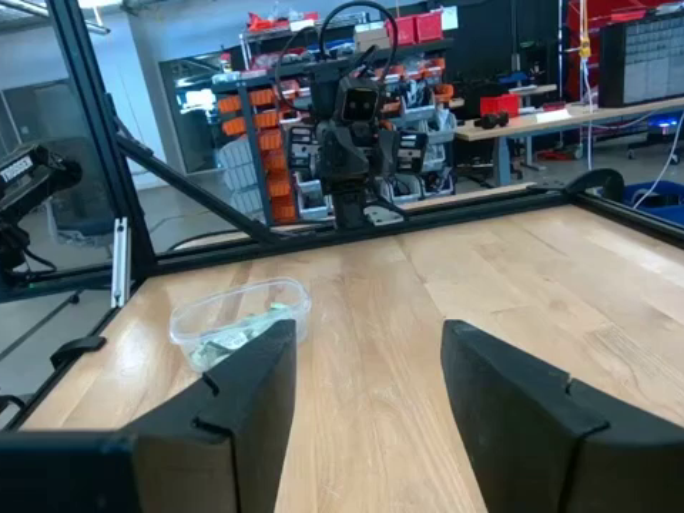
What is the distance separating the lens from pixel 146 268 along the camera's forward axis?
29.62 inches

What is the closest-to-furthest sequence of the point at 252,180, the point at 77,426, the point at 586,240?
the point at 77,426, the point at 586,240, the point at 252,180

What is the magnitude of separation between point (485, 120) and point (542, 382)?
2.513 m

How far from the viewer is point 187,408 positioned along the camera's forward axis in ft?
0.206

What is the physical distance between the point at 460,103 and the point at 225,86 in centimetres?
132.0

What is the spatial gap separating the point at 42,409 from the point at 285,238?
1.382ft

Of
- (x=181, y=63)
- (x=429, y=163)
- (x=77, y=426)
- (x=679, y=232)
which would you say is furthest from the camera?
(x=181, y=63)

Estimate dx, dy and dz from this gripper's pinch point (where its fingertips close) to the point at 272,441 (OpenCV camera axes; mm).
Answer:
(-18, 14, -29)

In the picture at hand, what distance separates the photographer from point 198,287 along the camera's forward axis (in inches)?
26.77

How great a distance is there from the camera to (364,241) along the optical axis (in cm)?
76.3

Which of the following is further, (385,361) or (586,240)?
(586,240)

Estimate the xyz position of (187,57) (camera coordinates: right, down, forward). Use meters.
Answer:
(-1.572, -2.015, 4.595)

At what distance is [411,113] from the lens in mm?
2200

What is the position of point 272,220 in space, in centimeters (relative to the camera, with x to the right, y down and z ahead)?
(-41.3, -21.5, 272.2)

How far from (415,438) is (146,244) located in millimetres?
580

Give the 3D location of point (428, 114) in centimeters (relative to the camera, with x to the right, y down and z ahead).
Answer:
(40.5, -67.2, 220.2)

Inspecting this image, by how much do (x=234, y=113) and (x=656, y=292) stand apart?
2.428m

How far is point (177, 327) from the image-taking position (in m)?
0.489

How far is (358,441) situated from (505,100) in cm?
253.2

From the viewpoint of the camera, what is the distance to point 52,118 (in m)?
4.459

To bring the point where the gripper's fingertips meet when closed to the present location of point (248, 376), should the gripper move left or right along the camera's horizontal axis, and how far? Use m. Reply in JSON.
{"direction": "left", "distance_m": 0.021}

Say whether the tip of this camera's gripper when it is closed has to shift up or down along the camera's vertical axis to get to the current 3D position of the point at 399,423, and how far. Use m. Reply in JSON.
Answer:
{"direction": "down", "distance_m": 0.107}

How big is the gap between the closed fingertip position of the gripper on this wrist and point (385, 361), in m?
0.329

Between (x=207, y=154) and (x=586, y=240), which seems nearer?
(x=586, y=240)

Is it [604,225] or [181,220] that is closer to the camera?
[604,225]

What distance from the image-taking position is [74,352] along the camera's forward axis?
53.0 cm

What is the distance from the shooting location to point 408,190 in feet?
7.582
